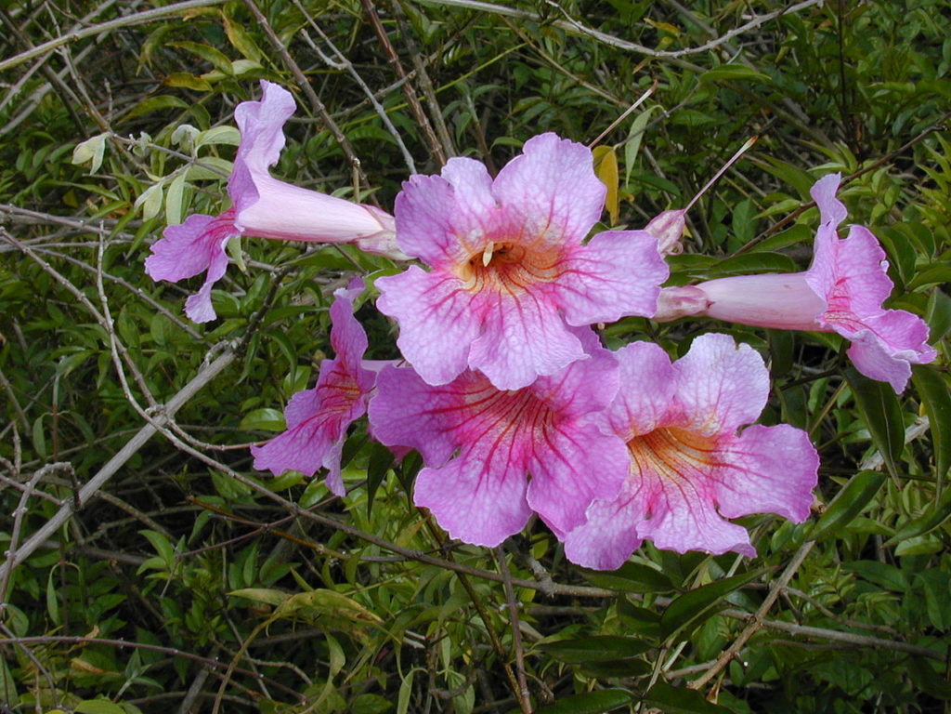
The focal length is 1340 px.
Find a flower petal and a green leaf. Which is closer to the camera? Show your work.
Flower petal: at (430, 321), depth ≈ 29.7 cm
Green leaf: at (879, 416), depth ≈ 34.8 cm
Compare the depths: 29.7 < 34.8
Closer: flower petal
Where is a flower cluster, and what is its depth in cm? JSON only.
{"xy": [546, 356], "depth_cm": 29.1}
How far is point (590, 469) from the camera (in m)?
0.30
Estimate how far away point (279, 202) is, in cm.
33.0
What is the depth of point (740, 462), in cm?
32.5
